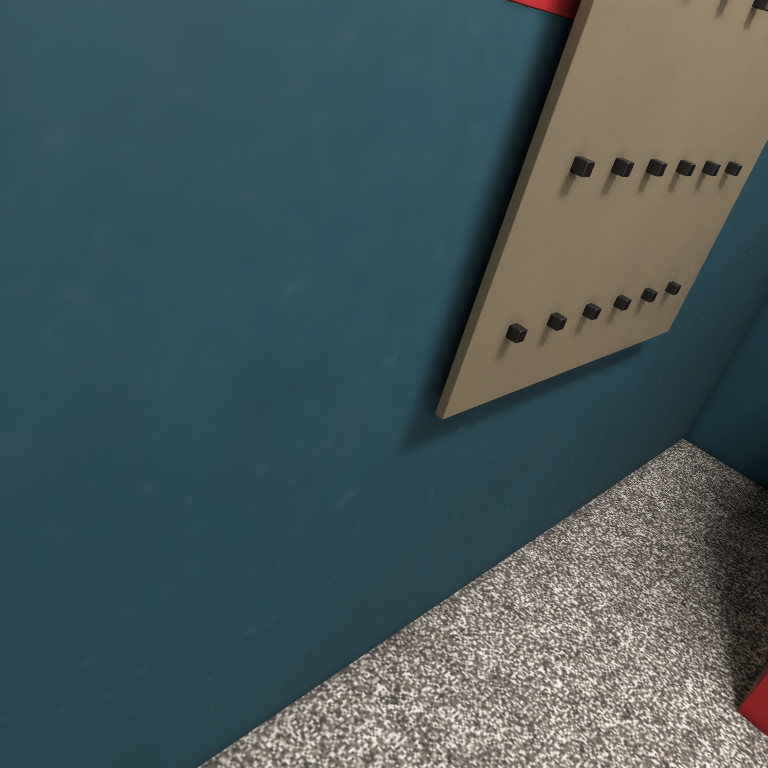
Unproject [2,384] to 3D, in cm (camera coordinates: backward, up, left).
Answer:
(-67.8, 0.0, 36.5)

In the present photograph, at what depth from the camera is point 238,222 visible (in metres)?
0.775

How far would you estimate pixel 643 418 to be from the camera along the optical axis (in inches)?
98.54

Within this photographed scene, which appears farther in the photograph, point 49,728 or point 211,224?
point 49,728

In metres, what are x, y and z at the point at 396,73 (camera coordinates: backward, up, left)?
(-0.823, 0.360, -0.015)

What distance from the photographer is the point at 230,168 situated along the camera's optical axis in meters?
0.731

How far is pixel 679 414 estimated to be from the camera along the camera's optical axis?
2888mm

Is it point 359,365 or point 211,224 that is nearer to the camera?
point 211,224

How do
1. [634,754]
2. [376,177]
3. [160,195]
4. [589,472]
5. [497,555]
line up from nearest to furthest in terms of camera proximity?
1. [160,195]
2. [376,177]
3. [634,754]
4. [497,555]
5. [589,472]

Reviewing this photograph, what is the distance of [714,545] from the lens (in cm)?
256.2

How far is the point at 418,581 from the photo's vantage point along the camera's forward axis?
1767 millimetres

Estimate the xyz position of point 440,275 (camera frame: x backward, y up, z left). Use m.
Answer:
(-1.111, 0.170, -0.089)

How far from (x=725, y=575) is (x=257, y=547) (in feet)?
6.281

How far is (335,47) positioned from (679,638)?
199.0cm

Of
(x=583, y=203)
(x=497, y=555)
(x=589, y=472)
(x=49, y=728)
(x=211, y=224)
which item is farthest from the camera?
(x=589, y=472)

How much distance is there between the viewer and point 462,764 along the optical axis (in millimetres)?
1589

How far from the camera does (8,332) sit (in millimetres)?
654

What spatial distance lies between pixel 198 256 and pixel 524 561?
68.49 inches

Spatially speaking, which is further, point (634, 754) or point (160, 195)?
point (634, 754)

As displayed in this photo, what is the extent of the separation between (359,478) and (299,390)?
0.316 meters

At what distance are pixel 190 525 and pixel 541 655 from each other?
1271 mm

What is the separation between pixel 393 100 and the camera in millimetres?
842

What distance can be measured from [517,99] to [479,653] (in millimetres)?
1407
